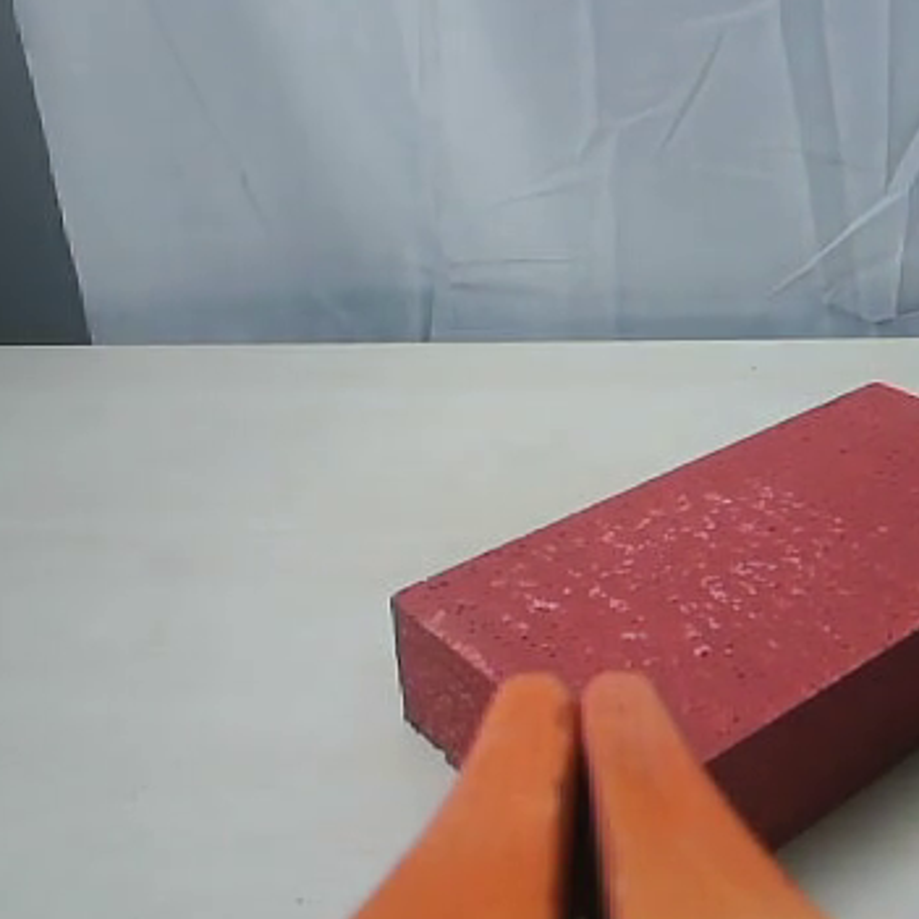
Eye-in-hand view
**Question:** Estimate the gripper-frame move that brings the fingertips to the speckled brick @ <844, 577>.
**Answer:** 86 mm right / 112 mm down / 262 mm forward

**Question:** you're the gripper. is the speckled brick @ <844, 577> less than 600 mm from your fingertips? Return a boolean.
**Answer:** True

